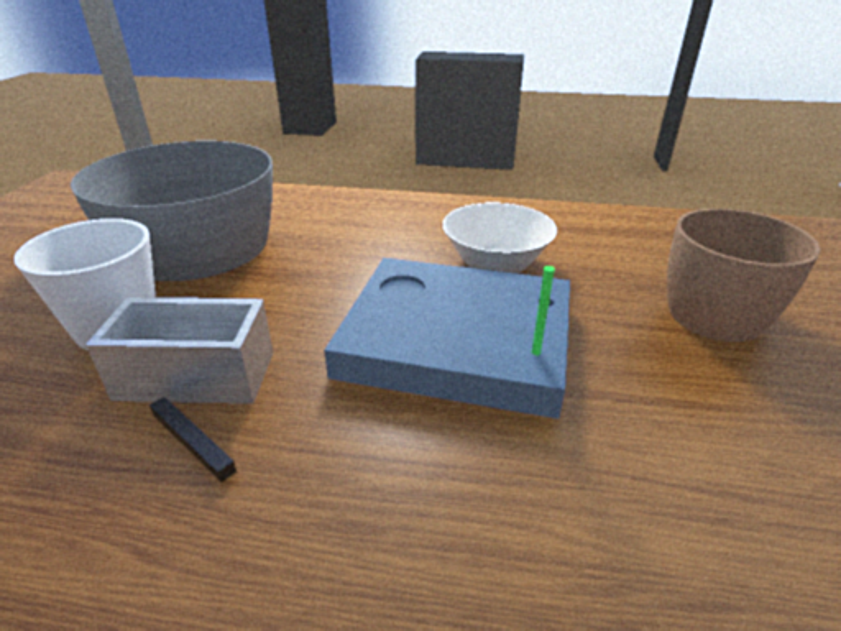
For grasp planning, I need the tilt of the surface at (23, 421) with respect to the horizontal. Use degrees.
0
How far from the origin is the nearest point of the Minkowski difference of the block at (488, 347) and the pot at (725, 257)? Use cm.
8.1
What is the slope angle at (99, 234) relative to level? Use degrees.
80
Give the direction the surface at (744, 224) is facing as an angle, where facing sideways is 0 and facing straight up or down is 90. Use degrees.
1
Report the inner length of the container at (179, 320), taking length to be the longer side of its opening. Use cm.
9.0
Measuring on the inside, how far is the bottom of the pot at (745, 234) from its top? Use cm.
7.2
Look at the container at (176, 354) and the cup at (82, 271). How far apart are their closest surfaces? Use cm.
0.9
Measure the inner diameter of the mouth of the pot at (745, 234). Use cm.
9.5
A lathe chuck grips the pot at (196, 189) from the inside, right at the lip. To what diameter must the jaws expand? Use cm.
18.0
